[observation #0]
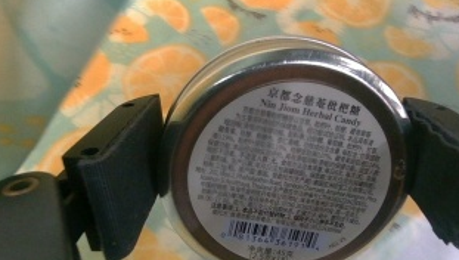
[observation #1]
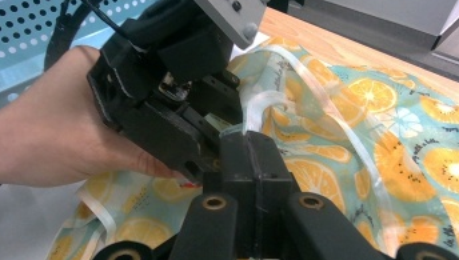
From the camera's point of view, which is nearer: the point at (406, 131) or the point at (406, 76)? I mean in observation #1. the point at (406, 131)
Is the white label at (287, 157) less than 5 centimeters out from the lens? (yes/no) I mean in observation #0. no
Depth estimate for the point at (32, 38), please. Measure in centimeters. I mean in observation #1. That's 40.3 centimeters.
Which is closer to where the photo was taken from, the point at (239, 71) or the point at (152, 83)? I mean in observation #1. That would be the point at (152, 83).
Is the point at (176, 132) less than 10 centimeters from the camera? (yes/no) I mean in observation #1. no
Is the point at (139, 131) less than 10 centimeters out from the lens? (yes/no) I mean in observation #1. no
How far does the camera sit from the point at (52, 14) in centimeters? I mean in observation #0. I'd estimate 20.2 centimeters.
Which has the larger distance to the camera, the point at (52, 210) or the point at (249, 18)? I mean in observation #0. The farther one is the point at (249, 18).
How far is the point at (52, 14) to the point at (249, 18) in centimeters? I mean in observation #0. ~11.9 centimeters
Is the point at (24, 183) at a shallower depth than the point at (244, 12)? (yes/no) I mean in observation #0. yes
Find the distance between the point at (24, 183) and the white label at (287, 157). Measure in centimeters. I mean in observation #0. It's about 6.3 centimeters.
